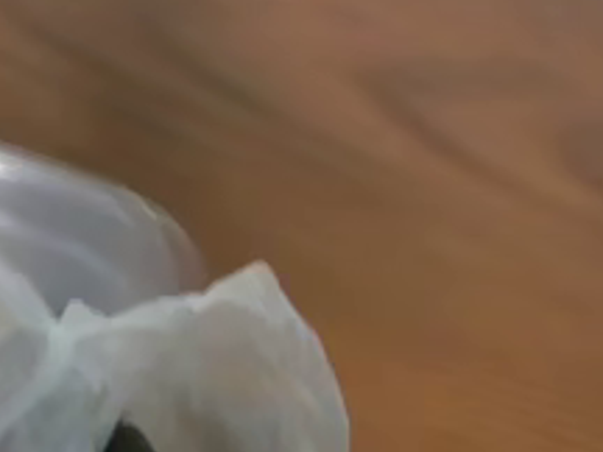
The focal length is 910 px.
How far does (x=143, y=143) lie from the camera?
363 mm

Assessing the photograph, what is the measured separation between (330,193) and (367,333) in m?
0.058

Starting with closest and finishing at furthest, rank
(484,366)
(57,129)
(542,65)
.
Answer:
(57,129) → (484,366) → (542,65)

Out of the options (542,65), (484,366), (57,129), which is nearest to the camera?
(57,129)

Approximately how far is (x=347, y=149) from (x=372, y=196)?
23mm

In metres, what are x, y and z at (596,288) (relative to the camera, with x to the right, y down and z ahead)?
(0.117, 0.025, 0.419)

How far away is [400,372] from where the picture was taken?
0.369m

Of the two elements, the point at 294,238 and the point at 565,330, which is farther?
the point at 565,330

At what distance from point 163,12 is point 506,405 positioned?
210mm

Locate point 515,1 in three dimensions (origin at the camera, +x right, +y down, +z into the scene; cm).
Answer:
(10.0, -11.0, 46.9)

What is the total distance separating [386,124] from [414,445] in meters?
0.135

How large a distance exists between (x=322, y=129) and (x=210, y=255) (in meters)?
0.080

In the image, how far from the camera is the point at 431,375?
0.374m

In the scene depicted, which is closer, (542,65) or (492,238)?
(492,238)

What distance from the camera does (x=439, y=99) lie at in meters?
0.428

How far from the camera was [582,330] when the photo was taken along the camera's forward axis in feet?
1.340

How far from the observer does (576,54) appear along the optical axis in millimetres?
469

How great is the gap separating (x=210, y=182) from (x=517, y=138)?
148 mm

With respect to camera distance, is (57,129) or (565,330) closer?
(57,129)

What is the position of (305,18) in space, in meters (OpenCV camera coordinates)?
(0.001, -0.094, 0.418)

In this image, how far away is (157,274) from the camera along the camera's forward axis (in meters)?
0.341

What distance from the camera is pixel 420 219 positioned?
40.0 cm

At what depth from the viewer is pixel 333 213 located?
38.5 cm
